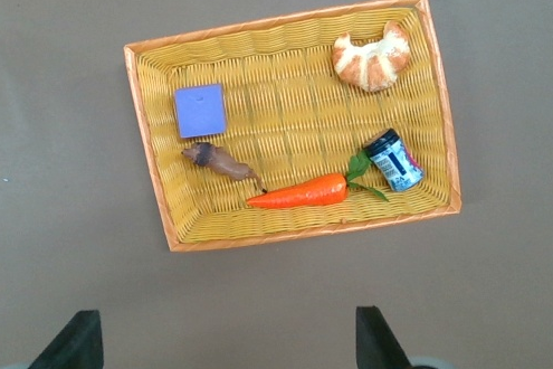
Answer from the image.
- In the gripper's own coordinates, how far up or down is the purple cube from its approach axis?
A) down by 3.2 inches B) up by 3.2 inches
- B) up by 3.2 inches
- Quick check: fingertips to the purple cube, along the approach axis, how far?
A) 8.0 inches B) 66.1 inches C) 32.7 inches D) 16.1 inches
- D) 16.1 inches
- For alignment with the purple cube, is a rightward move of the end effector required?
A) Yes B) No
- B) No
